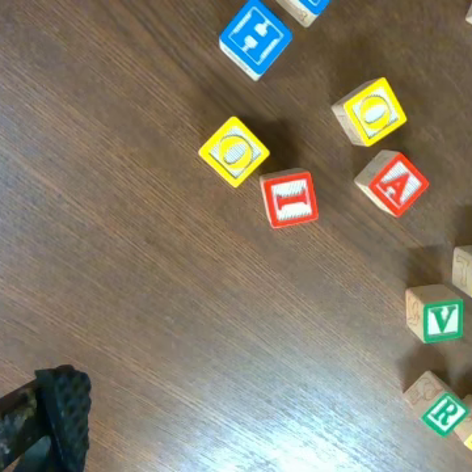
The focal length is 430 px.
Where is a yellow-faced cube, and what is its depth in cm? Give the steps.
Location: (235, 152)
Opposite edges: (215, 133), (252, 170)
Size in the image = √((252 - 215)² + (170 - 133)²) = 52 px
Real size ≈ 3.0 cm
Depth = focal length × real size / size in the image = 430 × 3.0 / 52 = 24.8 cm
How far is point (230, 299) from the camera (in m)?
0.302
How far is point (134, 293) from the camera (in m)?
0.290
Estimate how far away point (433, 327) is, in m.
0.298
